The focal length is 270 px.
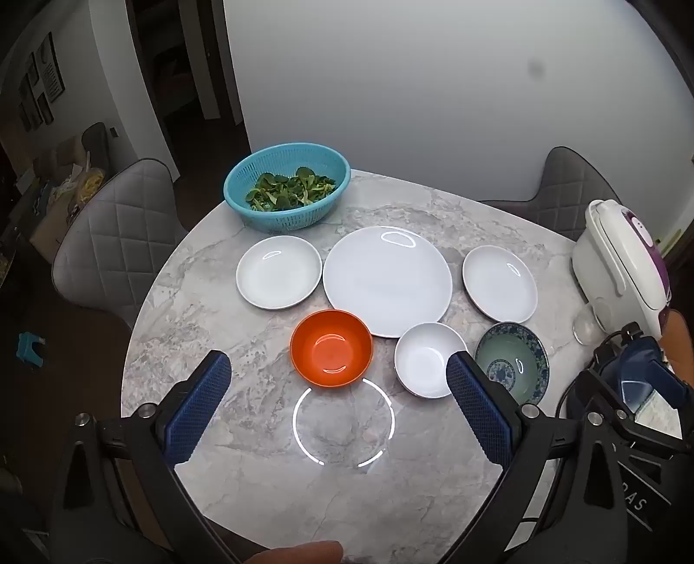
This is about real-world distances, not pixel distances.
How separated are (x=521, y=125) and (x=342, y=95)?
0.665 meters

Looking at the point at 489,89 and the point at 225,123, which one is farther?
the point at 225,123

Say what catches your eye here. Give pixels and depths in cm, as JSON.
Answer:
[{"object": "white bowl", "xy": [427, 360], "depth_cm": 38.5}, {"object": "small plate", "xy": [279, 271], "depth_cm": 47.5}, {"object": "large plate", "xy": [387, 281], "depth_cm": 46.4}, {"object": "round marble-patterned table", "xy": [226, 477], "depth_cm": 28.4}, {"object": "orange bowl", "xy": [332, 354], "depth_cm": 39.0}]

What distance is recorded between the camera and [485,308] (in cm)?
43.0

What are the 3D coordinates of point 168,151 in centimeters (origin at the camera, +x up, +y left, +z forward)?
(101.0, 136.4, 165.0)

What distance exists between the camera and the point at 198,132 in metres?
2.374

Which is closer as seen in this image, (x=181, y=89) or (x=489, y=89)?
(x=489, y=89)

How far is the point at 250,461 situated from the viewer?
302 millimetres

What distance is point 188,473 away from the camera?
0.912ft

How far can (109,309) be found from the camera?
52.3 centimetres

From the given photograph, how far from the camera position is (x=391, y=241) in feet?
1.678

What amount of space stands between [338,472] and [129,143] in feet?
6.892

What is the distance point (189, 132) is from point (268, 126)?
220.3cm

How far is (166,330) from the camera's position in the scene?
0.409m

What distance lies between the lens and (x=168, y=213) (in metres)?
0.673

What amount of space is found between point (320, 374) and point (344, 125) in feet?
3.060

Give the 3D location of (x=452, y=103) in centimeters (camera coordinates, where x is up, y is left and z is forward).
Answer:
(60.2, -39.0, 71.8)

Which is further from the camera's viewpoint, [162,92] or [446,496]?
[162,92]
